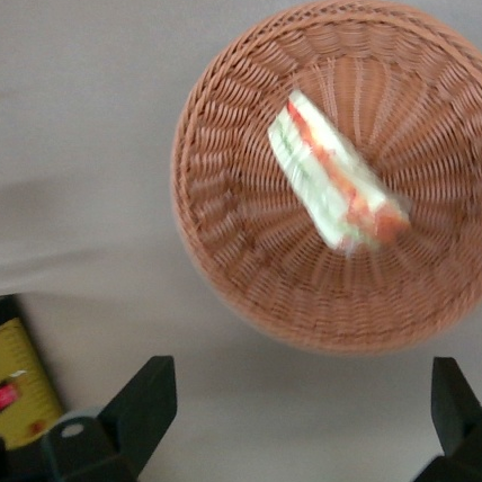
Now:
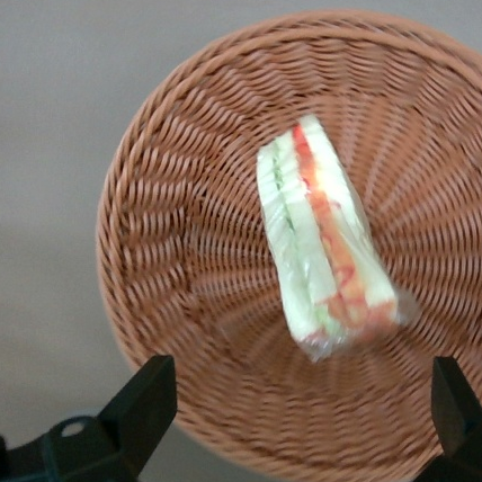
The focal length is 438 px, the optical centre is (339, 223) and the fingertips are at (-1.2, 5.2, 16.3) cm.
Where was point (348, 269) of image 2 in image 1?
[352, 190]
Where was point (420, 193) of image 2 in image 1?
[395, 119]
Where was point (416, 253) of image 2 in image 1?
[407, 166]
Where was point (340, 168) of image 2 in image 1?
[328, 124]
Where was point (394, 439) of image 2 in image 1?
[437, 302]
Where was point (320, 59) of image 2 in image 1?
[287, 47]
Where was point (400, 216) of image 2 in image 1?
[386, 142]
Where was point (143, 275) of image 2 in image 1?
[222, 245]
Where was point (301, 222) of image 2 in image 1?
[312, 171]
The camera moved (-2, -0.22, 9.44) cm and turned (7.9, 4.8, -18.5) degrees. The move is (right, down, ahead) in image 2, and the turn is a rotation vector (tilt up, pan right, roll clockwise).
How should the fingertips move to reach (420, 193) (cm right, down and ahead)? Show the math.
In image 1: (395, 119)
Lens distortion: small
Corrected for the turn = (395, 119) rotated by (-7.9, -4.8, 18.5) degrees = (377, 197)
Disparity in x = 377 − 420 = -43 px
Pixels from centre = 377 − 339 = 38 px
Depth = (focal length × move right − pixels from centre × move ahead) ÷ disparity = (438 × (-2) − 38 × 9.44) ÷ (-43) = (-876 − 358.72) ÷ (-43) = -1234.72 ÷ (-43) = 28.7 cm
Right of the camera = (x − centre x) × depth ÷ focal length = (420 − 339) × 28.7 ÷ 438 = 5.3 cm
Down from the camera = (y − centre y) × depth ÷ focal length = (193 − 223) × 28.7 ÷ 438 = -2.0 cm
From the fingertips = (right, down, depth) − fingertips = (5.3, -2.0, 28.7) − (-1.2, 5.2, 16.3) = (6.5, -7.2, 12.4) cm
If I closed now, would that point be between the fingertips? no
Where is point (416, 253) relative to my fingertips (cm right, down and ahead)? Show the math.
In image 1: (407, 166)
Lens distortion: small
Corrected for the turn = (407, 166) rotated by (-7.9, -4.8, 18.5) degrees = (375, 244)
Disparity in x = 375 − 416 = -41 px
Pixels from centre = 375 − 339 = 36 px
Depth = (focal length × move right − pixels from centre × move ahead) ÷ disparity = (438 × (-2) − 36 × 9.44) ÷ (-41) = (-876 − 339.84) ÷ (-41) = -1215.84 ÷ (-41) = 29.7 cm
Right of the camera = (x − centre x) × depth ÷ focal length = (416 − 339) × 29.7 ÷ 438 = 5.2 cm
Down from the camera = (y − centre y) × depth ÷ focal length = (253 − 223) × 29.7 ÷ 438 = 2.0 cm
From the fingertips = (right, down, depth) − fingertips = (5.2, 2.0, 29.7) − (-1.2, 5.2, 16.3) = (6.4, -3.2, 13.4) cm
If I closed now, would that point be between the fingertips? no
